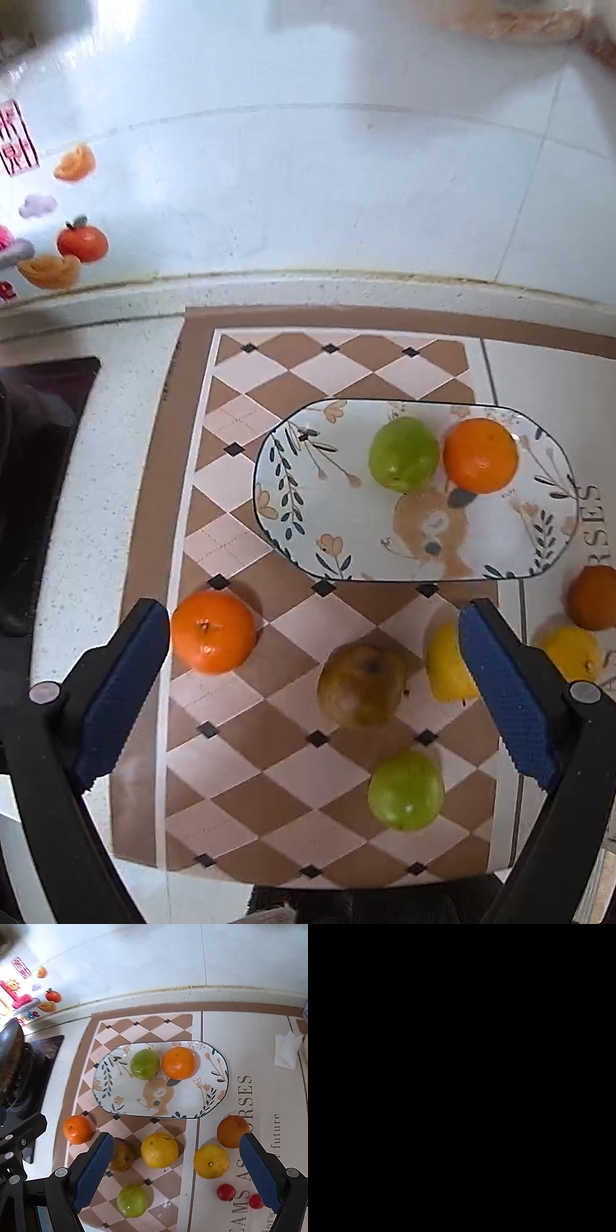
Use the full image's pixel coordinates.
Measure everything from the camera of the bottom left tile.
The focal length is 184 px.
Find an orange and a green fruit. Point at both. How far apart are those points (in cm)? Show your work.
Orange: at (178, 1063), depth ~ 31.9 cm
Green fruit: at (145, 1064), depth ~ 33.1 cm
Gap in the image plane ~ 6.2 cm
Depth gap = 33.1 - 31.9 = 1.2 cm
Straight-line distance = sqrt(gap in the image plane**2 + depth gap**2) = sqrt(6.2**2 + 1.2**2) = 6.3 cm
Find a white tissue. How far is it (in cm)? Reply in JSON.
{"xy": [285, 1049], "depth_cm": 33.1}
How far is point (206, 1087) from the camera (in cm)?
34.2
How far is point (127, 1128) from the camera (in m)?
0.348
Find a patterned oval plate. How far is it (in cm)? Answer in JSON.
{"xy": [207, 1097], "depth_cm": 33.2}
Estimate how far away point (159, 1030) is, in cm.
42.4
